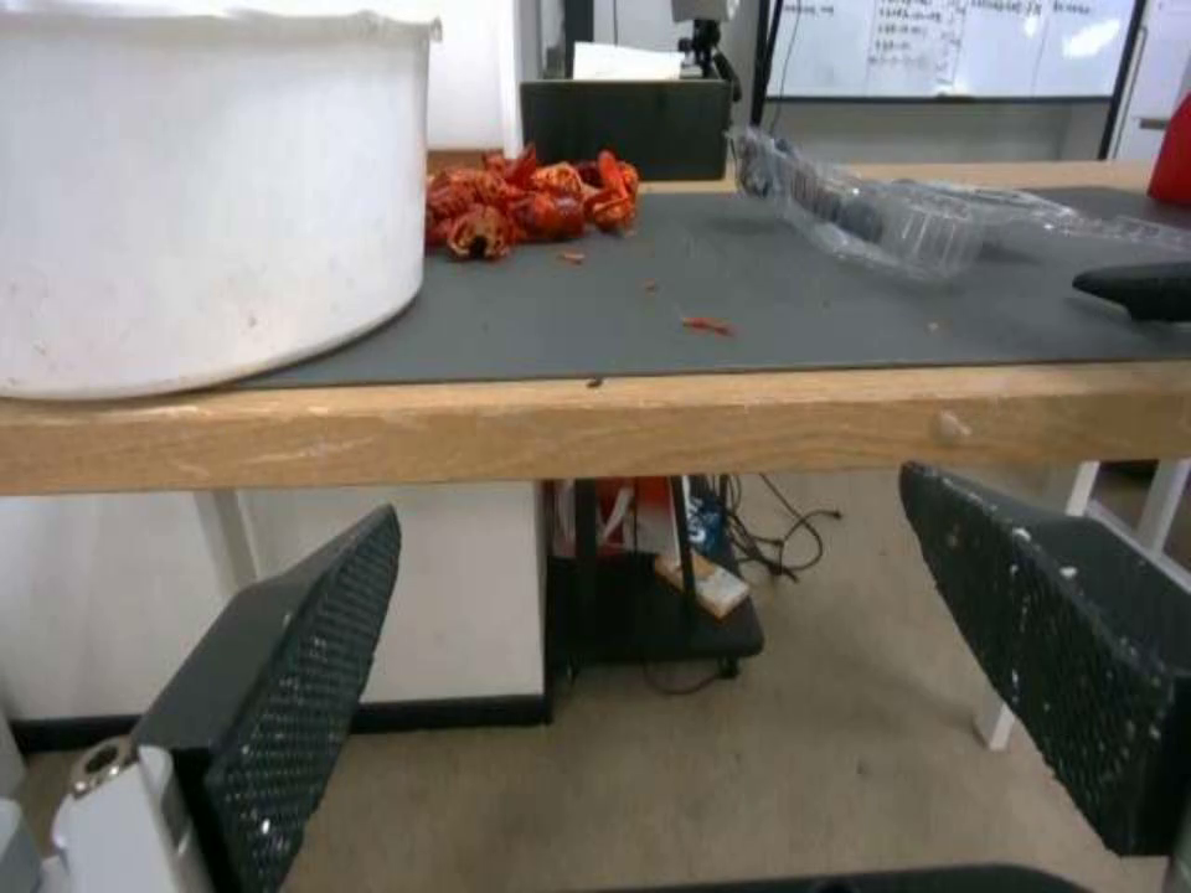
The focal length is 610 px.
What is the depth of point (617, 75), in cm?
67.0
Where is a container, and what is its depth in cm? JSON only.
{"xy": [212, 163], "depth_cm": 18.3}
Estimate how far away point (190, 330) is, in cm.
19.8
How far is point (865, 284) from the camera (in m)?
0.31
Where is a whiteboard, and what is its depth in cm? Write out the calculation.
Position in the image: (841, 47)
Edges: (774, 48), (1123, 48)
Apparent size = 1123 - 774 = 349 px
True size ~ 148.0 cm
Depth = focal length * true size / apparent size = 610 * 148.0 / 349 = 258.7 cm
